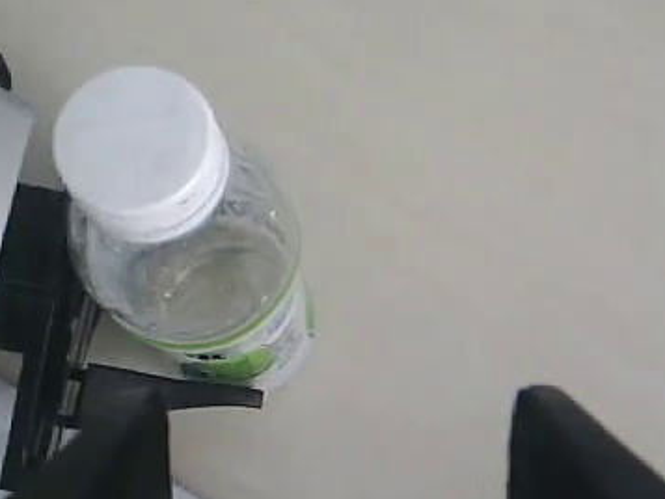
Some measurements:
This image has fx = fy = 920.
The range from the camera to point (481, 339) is 16.9 inches.
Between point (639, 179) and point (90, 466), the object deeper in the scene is point (639, 179).
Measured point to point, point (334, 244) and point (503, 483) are 5.2 inches apart.
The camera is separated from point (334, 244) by 17.6 inches.
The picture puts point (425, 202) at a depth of 17.8 inches.
